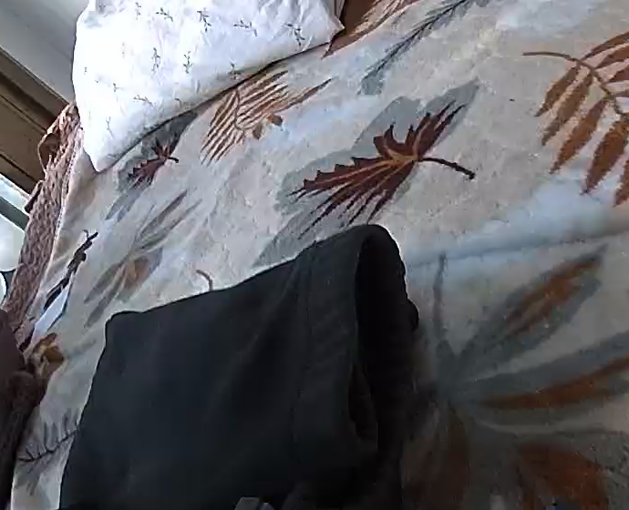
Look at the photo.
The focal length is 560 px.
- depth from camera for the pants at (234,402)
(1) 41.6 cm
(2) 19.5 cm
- (2) 19.5 cm
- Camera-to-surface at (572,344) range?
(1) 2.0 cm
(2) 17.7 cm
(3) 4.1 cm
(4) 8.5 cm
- (2) 17.7 cm
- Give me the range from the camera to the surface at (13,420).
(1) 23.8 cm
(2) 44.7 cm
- (2) 44.7 cm
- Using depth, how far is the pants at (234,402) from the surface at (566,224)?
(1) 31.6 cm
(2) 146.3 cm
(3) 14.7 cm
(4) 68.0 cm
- (3) 14.7 cm
